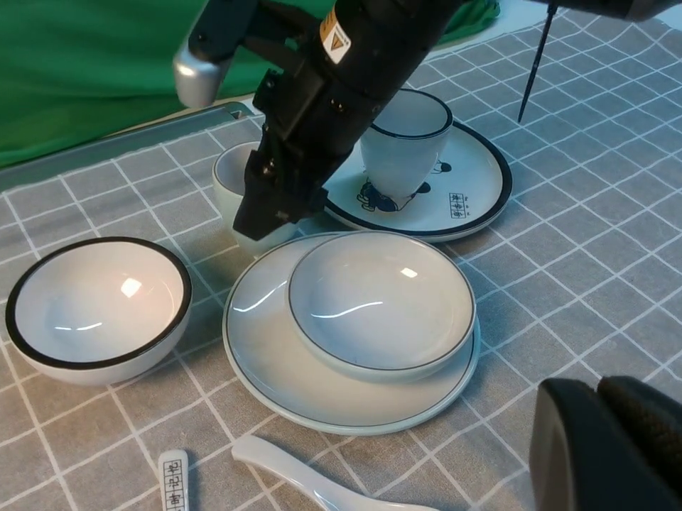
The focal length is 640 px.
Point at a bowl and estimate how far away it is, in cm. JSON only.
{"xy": [101, 297], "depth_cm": 44.8}
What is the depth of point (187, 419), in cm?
41.6
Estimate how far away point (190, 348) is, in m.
0.455
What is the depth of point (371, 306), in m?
0.483
